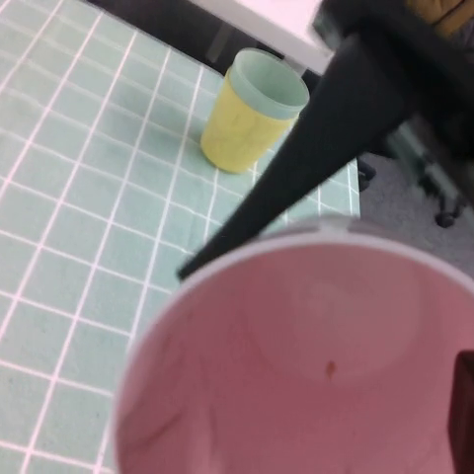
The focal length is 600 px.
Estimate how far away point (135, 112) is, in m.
0.58
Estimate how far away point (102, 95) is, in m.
0.57
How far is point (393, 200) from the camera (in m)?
2.12
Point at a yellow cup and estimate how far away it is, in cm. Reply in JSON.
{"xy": [250, 111], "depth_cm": 52.6}
